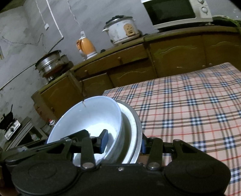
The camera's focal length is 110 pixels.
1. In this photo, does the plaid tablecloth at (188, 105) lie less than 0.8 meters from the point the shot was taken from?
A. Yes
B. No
A. Yes
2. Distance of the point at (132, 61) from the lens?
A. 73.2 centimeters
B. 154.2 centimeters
A. 73.2 centimeters
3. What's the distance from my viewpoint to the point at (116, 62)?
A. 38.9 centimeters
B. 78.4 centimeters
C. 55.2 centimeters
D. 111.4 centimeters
B. 78.4 centimeters
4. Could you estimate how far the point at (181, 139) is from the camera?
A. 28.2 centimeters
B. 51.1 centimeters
A. 28.2 centimeters
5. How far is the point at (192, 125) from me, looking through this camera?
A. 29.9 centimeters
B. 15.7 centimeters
A. 29.9 centimeters
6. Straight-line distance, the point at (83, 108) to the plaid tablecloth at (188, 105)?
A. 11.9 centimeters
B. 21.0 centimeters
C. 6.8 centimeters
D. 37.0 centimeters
D. 37.0 centimeters
